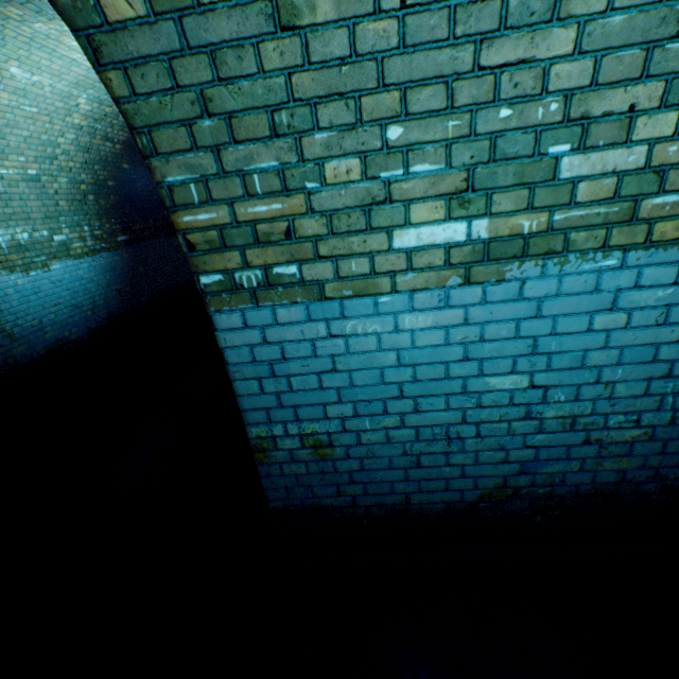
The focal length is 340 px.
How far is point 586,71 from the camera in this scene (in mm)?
1117

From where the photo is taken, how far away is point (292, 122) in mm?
1221

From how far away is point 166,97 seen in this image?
1.19 meters

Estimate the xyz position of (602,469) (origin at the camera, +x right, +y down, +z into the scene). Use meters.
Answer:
(1.42, 0.70, 1.83)

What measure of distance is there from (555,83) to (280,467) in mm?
2077

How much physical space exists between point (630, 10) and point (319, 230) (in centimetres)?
118

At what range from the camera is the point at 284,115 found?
1.21 m

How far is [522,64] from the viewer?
1.11 metres

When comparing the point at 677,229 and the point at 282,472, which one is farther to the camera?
the point at 282,472

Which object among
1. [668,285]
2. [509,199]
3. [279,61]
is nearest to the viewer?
[279,61]

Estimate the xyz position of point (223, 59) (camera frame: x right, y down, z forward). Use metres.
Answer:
(-0.39, -0.93, 1.13)

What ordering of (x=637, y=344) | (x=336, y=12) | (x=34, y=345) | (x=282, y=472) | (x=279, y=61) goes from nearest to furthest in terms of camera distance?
(x=336, y=12), (x=279, y=61), (x=637, y=344), (x=282, y=472), (x=34, y=345)

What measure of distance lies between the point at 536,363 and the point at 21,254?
23.2 feet

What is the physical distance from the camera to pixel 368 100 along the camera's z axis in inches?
46.4

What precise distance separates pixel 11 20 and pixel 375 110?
4.69 meters

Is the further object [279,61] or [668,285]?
[668,285]

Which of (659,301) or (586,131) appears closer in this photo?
(586,131)

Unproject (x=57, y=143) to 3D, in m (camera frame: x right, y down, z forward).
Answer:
(-4.54, -3.16, 5.48)

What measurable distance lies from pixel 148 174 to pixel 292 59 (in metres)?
8.74

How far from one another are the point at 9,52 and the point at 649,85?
6.13 metres

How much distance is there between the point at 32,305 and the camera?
212 inches

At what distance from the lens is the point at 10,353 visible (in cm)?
500

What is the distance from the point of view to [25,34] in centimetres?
364
